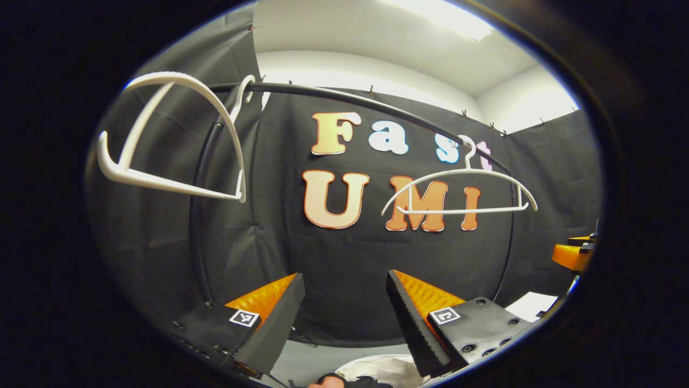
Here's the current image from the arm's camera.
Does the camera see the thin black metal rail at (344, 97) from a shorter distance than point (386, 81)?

yes

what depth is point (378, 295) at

75.9 centimeters

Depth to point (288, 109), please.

85.8 centimeters

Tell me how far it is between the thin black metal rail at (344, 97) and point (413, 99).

104.3 centimeters

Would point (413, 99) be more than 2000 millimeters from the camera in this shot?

no

